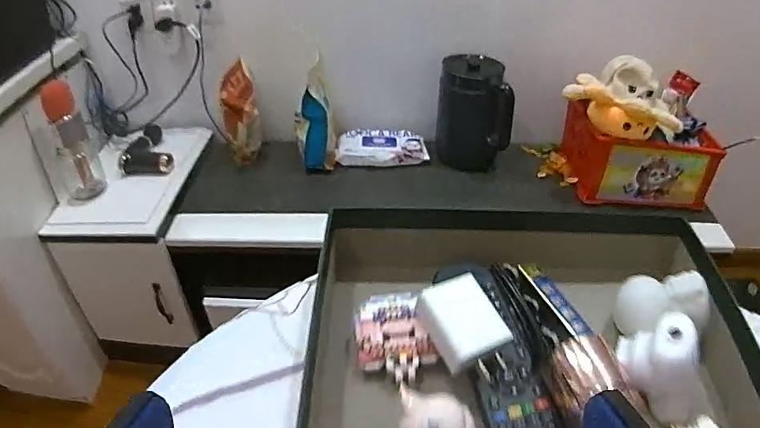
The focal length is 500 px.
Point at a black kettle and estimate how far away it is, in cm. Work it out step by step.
Pixel: (473, 113)
Edges: (437, 110), (513, 116)
Size in the image = √((513 - 437)² + (116 - 110)²) = 76 px
Physical size ≈ 15.5 cm
Depth = focal length · physical size / size in the image = 500 · 15.5 / 76 = 102.0 cm
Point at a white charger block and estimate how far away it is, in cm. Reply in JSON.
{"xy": [465, 326], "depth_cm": 27.8}
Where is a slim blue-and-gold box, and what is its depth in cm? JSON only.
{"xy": [555, 298], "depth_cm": 32.0}
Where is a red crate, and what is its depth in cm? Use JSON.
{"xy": [642, 160], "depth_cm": 88.1}
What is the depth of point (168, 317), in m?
1.01
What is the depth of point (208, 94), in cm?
107.8
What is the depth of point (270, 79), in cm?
105.3
